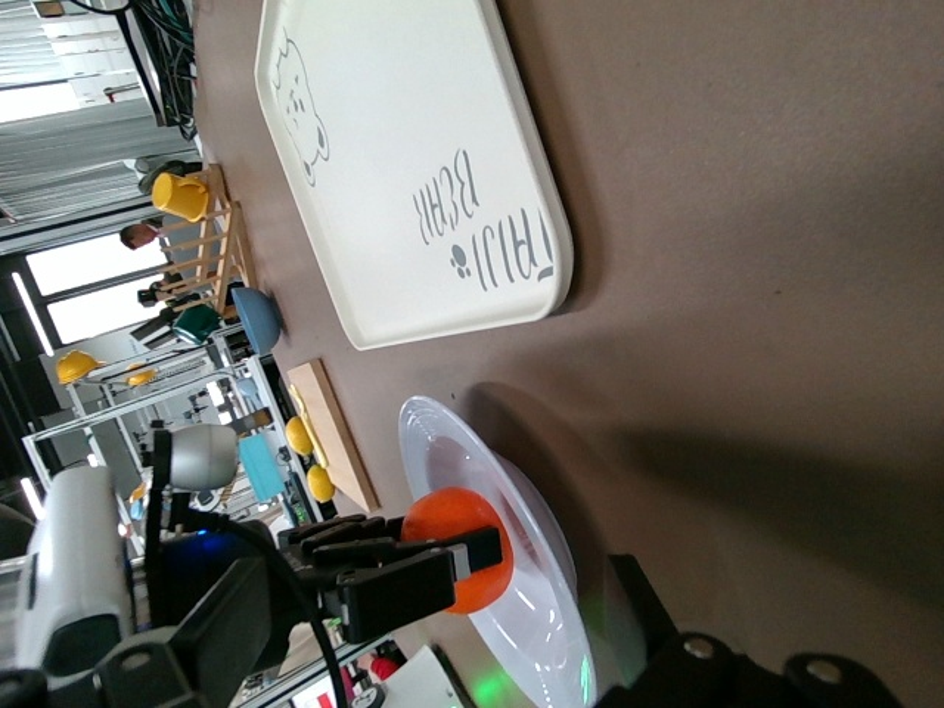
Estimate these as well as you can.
Is the plate @ 533,630 left of the robot's gripper in this frame? -> no
If the orange @ 447,512 were slid to the plate @ 533,630, which way would it move in the image, down or up? -> down
